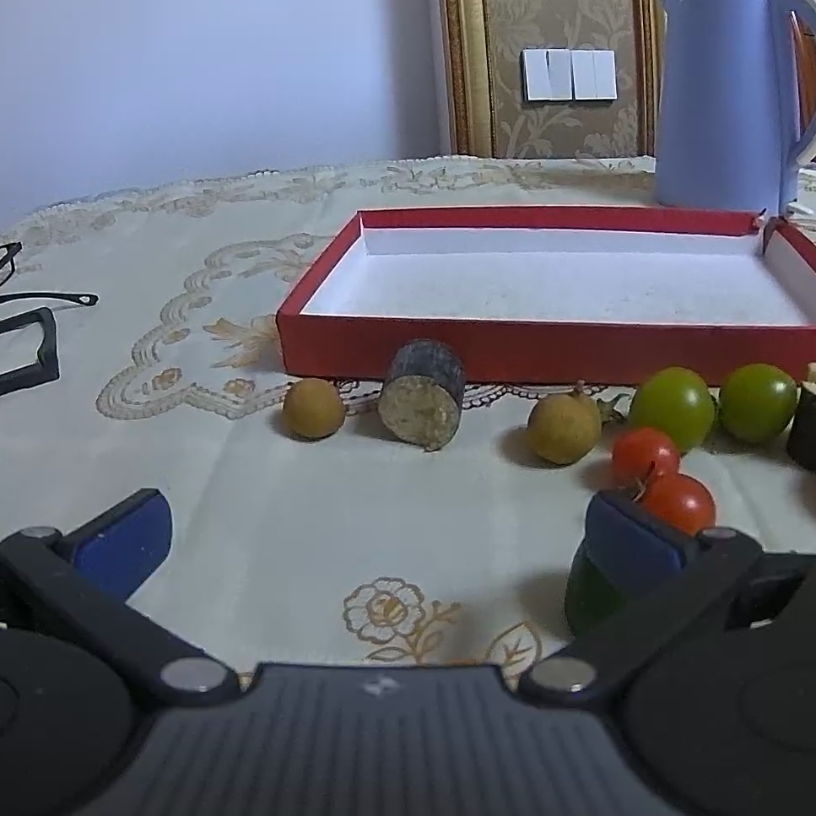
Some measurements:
Would the robot find the round brown fruit at (315, 411) too wide for its fingers, which open to 62 millimeters? Answer in JSON.
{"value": false}

Does moving the round brown fruit at (315, 411) to where the red shallow box at (535, 293) is mean moving it farther from the camera or closer to the camera? Answer in JSON.
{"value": "farther"}

Tell me: right or left, which way does the red shallow box at (535, 293) have to move to be centred across the width of the photo? Answer in JSON.
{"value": "left"}

Which direction, right or left, gets the red shallow box at (535, 293) over to the round brown fruit at (315, 411)? Answer in JSON.
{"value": "left"}

